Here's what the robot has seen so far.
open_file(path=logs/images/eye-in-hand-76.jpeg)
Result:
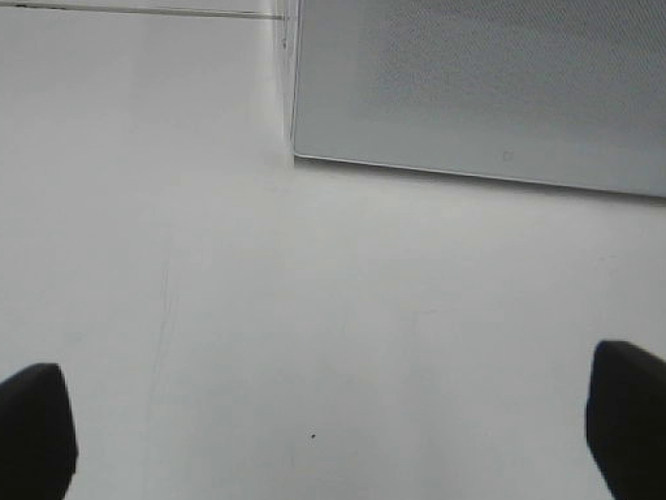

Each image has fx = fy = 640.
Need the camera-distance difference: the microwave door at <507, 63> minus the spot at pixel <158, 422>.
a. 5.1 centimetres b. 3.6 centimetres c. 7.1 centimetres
c.
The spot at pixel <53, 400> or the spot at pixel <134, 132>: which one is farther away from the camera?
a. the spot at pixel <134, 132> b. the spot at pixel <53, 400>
a.
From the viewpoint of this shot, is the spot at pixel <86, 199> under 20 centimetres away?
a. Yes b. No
b.
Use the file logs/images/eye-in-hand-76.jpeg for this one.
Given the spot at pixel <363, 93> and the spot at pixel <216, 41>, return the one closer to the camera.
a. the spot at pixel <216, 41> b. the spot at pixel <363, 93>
b.
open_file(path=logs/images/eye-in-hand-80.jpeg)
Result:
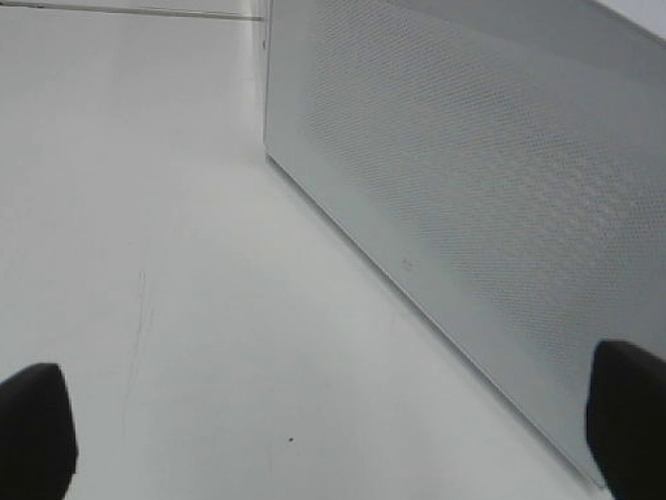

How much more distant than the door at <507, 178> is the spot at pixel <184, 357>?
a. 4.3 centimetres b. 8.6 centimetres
b.
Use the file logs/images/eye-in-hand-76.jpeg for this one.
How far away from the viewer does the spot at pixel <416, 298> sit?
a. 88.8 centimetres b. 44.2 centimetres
b.
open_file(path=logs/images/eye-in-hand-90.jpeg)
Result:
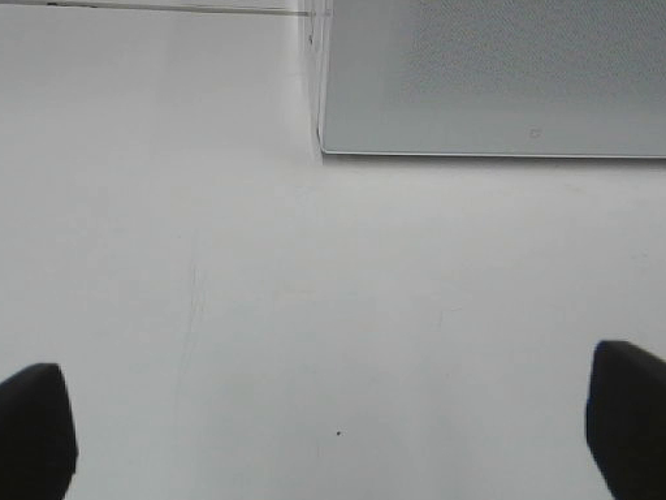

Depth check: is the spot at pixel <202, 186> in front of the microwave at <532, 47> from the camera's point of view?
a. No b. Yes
a.
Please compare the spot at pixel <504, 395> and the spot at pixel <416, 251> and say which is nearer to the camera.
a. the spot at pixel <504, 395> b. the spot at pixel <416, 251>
a.
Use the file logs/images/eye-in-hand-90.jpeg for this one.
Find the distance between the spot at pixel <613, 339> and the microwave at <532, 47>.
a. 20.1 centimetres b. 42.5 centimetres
a.
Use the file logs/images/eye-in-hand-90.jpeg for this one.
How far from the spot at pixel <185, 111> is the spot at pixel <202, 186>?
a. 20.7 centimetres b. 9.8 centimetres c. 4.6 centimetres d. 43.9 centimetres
b.
